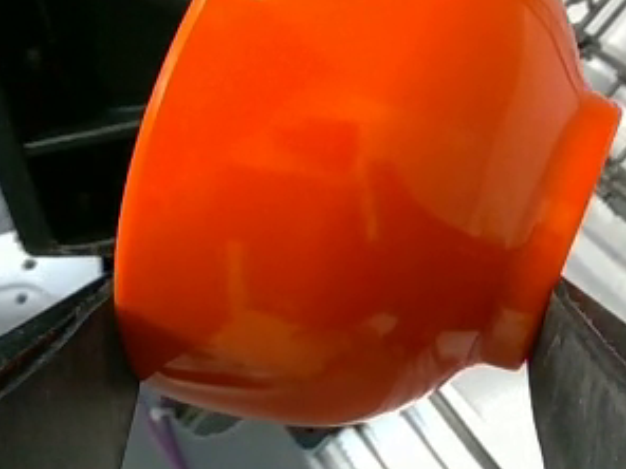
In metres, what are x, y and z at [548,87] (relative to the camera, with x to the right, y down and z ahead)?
(0.037, -0.023, 0.129)

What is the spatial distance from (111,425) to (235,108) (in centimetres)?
5.5

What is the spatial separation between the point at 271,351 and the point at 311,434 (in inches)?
15.66

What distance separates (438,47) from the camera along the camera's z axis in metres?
0.116

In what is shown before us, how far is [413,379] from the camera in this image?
0.443 feet

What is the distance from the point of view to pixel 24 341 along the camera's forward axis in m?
0.109

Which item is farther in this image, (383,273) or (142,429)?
(142,429)

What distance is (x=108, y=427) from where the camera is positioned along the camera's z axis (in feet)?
0.435

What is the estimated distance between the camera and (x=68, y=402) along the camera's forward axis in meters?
0.115

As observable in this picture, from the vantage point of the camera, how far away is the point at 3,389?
96 millimetres

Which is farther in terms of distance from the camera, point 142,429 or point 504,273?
point 142,429

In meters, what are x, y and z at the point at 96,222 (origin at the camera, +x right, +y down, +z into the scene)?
(-0.045, -0.003, 0.176)

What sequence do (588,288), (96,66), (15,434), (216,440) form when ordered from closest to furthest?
1. (15,434)
2. (96,66)
3. (588,288)
4. (216,440)

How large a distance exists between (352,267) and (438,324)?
2.0 centimetres

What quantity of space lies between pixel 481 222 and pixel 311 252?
0.027 metres

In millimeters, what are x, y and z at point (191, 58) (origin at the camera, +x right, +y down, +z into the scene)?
(-16, -24, 113)

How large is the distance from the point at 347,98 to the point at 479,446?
384mm

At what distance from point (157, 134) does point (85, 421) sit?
1.66 inches

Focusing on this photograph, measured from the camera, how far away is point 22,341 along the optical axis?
10.9 cm

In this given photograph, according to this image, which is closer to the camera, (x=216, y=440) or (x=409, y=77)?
(x=409, y=77)

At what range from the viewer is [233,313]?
0.122 meters

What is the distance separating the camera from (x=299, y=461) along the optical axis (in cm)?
52.1

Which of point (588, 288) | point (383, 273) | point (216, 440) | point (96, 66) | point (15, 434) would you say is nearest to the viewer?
point (15, 434)
